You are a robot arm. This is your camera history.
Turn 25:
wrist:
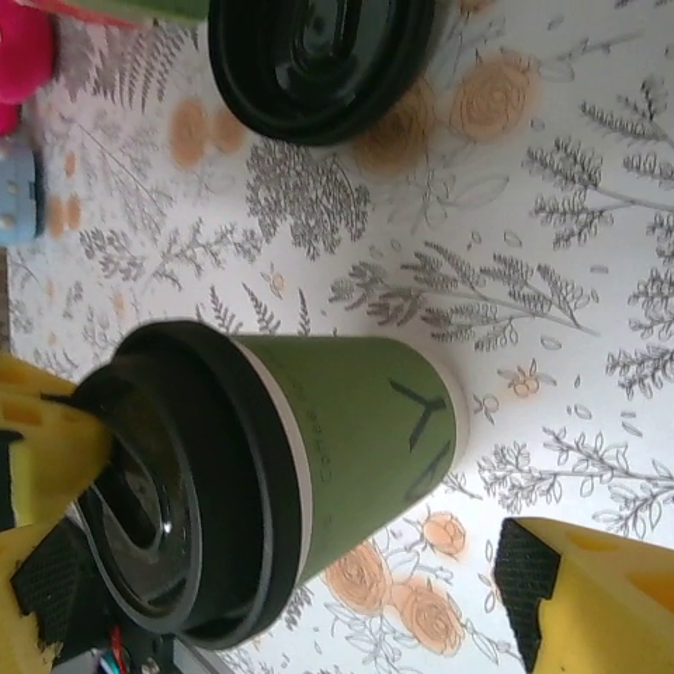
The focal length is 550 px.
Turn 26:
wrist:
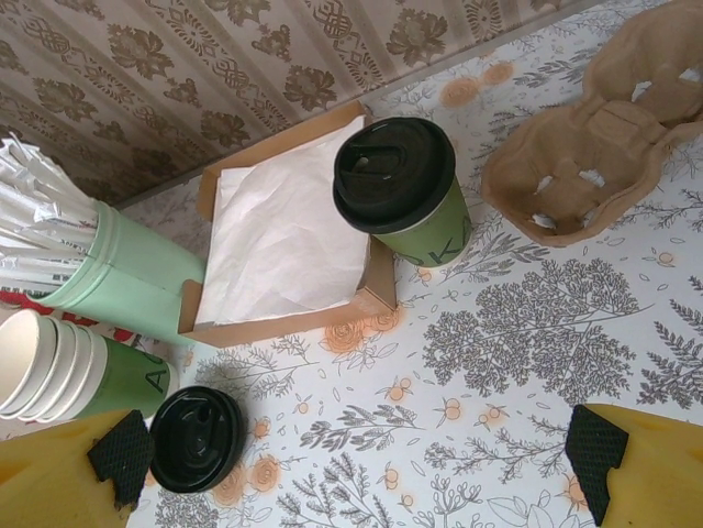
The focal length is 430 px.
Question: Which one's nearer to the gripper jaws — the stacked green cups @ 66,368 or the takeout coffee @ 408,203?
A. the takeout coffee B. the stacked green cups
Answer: A.

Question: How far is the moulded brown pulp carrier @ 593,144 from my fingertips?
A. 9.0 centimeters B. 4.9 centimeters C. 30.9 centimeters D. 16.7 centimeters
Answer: C.

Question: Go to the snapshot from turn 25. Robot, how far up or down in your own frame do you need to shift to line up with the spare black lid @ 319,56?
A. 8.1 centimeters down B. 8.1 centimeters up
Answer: B.

